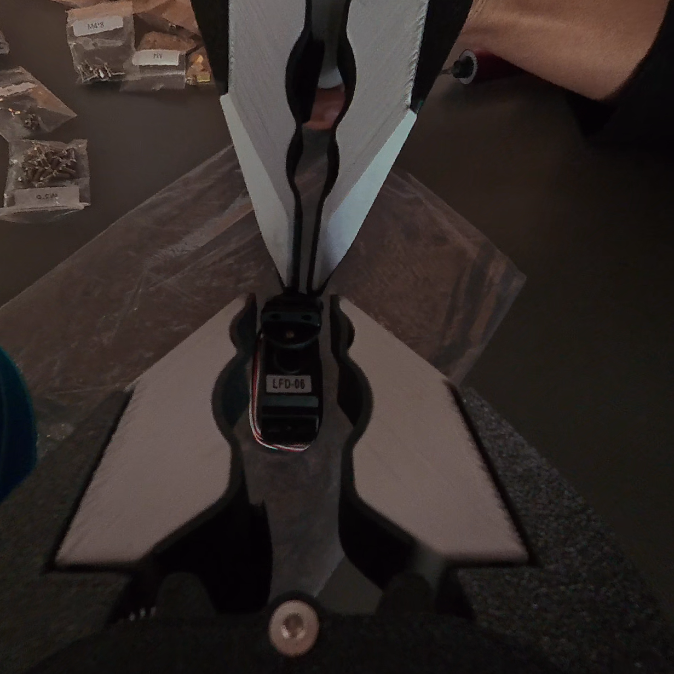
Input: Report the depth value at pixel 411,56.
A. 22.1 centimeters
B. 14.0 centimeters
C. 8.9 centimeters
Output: B.
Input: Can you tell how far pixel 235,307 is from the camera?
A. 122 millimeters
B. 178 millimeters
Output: A.
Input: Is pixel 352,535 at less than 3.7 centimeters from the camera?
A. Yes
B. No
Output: B.
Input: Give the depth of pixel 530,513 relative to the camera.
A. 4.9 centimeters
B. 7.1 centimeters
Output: B.
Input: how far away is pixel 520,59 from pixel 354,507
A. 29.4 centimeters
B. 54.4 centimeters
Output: A.
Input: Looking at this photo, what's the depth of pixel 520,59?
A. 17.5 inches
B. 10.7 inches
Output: B.
